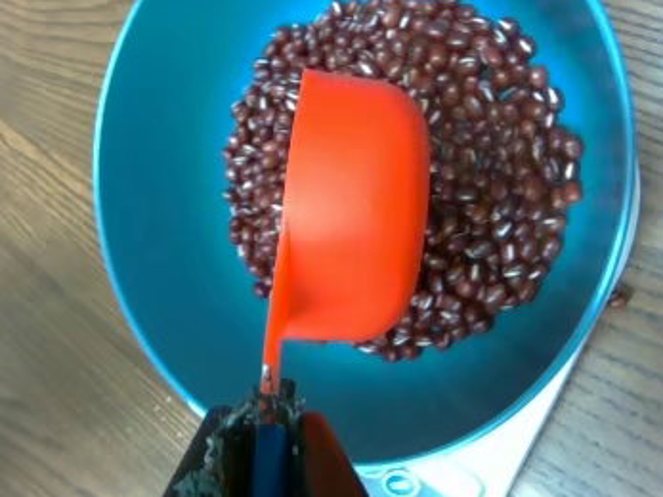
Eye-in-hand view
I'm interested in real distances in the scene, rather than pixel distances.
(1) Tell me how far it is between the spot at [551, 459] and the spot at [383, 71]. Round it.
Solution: 6 inches
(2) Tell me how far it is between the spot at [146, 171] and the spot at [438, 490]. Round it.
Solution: 6 inches
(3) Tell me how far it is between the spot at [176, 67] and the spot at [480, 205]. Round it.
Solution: 5 inches
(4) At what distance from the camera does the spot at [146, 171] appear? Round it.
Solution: 9 inches
